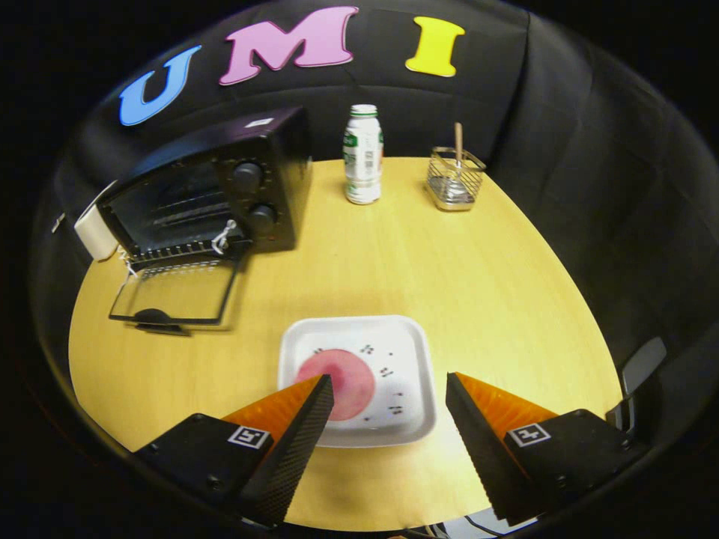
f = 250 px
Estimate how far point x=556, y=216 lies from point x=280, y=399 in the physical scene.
About 92.6cm
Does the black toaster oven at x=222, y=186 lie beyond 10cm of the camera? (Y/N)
Y
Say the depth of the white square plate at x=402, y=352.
About 24.7cm
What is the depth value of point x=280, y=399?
About 10.8cm
